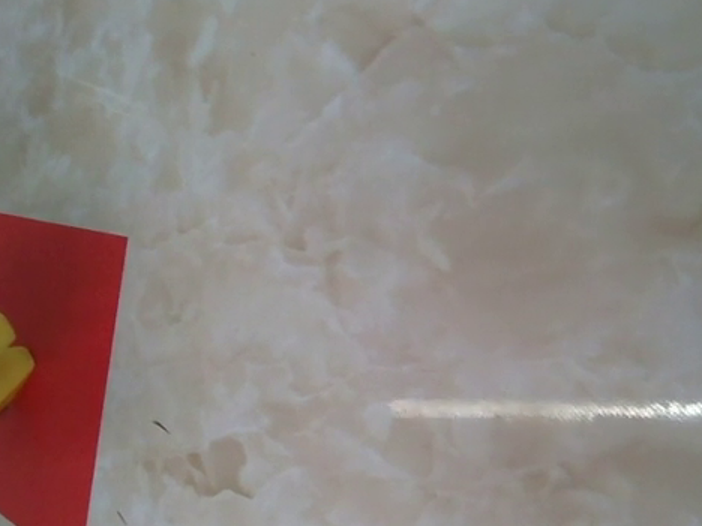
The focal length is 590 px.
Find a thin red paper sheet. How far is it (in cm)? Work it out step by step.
Location: (51, 277)
Endpoints: (9, 519), (52, 223)
Span in the image = √((52 - 9)² + (519 - 223)²) = 299 px
Real span ≈ 18.2 cm
Depth = focal length × real span / span in the image = 590 × 18.2 / 299 = 35.9 cm
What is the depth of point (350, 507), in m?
0.23
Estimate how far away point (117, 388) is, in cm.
30.3
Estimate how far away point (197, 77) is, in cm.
27.9
